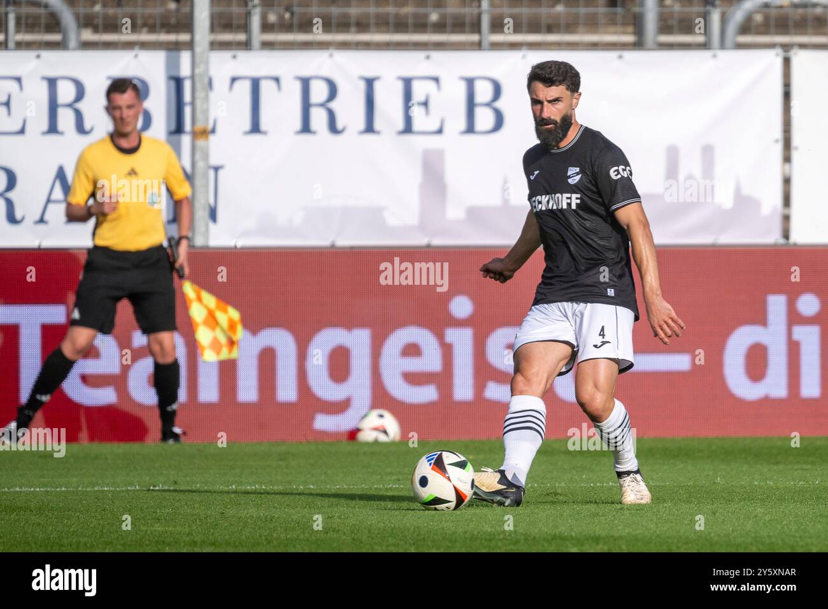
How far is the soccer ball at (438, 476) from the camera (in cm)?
646.9
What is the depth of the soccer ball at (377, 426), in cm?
1104.7
